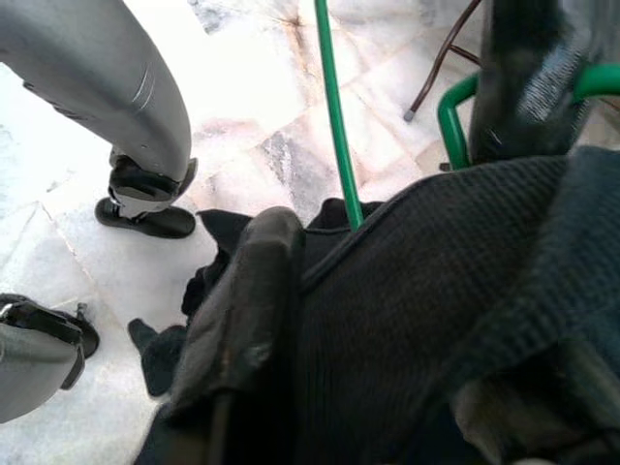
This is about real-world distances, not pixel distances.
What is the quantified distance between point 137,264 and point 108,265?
0.050 m

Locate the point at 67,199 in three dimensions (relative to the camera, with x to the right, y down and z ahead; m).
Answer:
(-0.470, -0.055, 0.749)

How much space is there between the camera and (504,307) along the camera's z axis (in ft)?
0.215

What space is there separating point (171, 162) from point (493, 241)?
1.148 ft

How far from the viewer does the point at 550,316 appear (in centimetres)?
6.5

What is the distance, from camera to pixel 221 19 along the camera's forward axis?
0.938m

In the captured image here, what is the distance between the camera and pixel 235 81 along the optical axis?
0.916 meters

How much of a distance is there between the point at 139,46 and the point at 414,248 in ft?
0.851

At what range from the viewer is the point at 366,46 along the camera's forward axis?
1056 mm

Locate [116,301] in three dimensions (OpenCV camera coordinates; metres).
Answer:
(-0.367, 0.139, 0.735)

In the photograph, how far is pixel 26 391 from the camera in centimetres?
32.7

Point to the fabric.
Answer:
(436,291)

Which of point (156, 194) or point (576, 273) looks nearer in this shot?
point (576, 273)

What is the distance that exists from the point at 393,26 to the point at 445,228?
3.954 ft

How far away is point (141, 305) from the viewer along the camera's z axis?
2.452 feet

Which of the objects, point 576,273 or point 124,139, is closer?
point 576,273

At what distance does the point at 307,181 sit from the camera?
36.34 inches

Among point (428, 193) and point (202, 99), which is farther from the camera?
point (202, 99)
